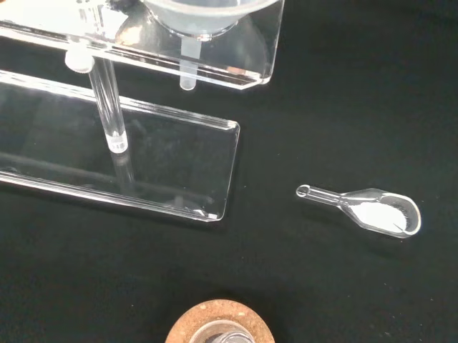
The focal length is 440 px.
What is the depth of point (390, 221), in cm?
37.6
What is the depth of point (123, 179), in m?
0.364
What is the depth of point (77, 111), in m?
0.383
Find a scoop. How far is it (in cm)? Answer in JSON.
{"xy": [383, 212], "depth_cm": 37.8}
